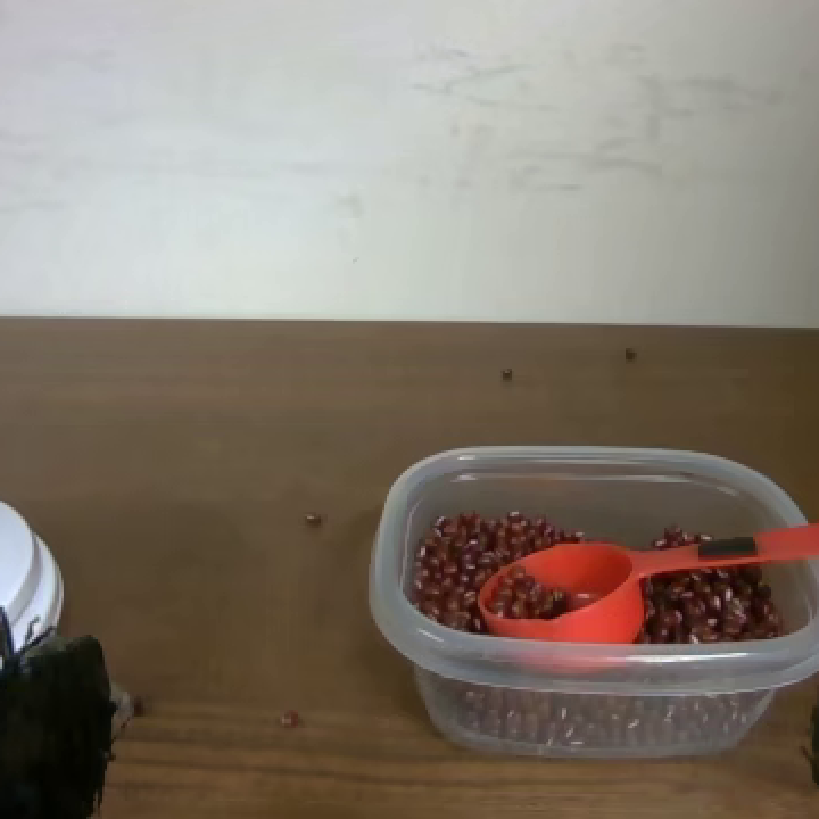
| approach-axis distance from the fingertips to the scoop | 15.8 centimeters |
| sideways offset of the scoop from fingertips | 4.5 centimeters to the right |
